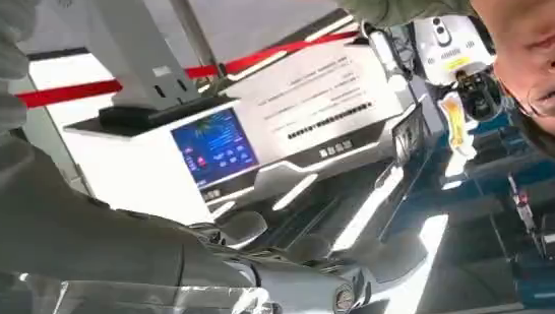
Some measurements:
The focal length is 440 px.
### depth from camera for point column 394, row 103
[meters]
7.20 meters.

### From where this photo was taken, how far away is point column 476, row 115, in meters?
2.01 meters.

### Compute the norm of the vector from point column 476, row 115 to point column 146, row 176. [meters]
2.65 meters.

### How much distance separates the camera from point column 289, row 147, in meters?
8.46 meters.

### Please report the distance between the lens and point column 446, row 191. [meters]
4.35 meters.

